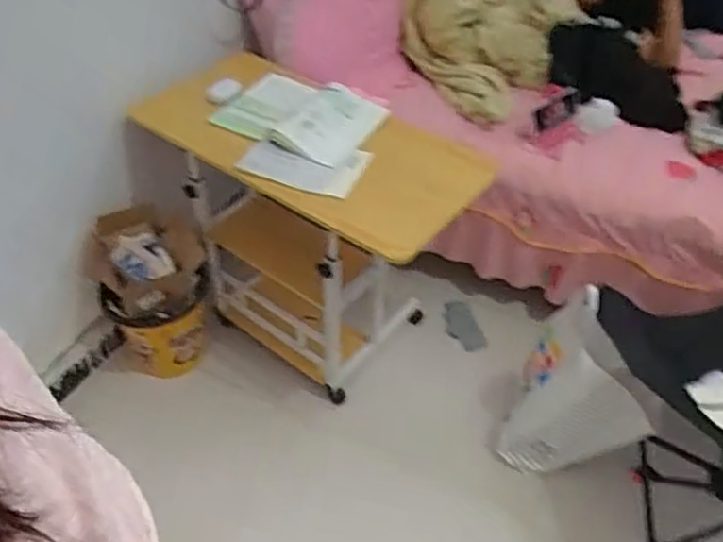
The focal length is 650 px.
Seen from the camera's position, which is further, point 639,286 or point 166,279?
point 639,286

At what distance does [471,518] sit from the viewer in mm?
1682

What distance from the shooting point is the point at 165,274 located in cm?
155.4

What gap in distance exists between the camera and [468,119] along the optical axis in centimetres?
177.5

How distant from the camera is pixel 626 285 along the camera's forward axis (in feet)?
5.773

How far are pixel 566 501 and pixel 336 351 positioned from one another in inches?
26.67

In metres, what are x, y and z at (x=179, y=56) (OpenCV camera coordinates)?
(-0.420, -0.496, 1.503)

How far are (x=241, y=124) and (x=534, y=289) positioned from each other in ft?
3.162

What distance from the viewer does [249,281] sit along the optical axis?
174.6 cm

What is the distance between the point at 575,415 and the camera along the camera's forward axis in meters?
1.477

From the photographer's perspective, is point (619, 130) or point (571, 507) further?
point (619, 130)

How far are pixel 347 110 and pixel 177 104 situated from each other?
0.394 meters

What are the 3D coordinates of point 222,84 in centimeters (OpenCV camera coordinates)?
(-33.0, -44.1, 154.1)

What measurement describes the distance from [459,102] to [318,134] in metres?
0.500

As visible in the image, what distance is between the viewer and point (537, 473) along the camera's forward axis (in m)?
1.650

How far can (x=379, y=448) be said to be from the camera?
1.747 metres

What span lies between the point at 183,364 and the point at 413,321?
66.2 cm

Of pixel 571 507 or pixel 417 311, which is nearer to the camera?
pixel 571 507

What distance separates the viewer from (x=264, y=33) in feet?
5.896

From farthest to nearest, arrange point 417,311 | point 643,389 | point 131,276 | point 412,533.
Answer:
point 417,311
point 412,533
point 131,276
point 643,389

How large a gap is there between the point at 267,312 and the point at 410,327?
42.3cm

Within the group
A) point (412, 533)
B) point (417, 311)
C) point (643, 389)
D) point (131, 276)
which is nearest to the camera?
point (643, 389)

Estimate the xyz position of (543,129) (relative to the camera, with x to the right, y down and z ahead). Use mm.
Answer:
(497, -386, 1779)
